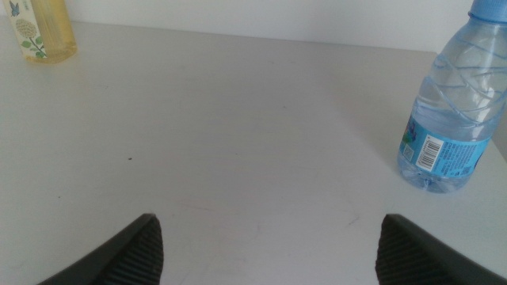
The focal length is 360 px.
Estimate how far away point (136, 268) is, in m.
0.095
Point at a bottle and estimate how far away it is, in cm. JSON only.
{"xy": [40, 16], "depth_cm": 46.7}
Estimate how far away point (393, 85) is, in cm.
50.2
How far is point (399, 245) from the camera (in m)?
0.103
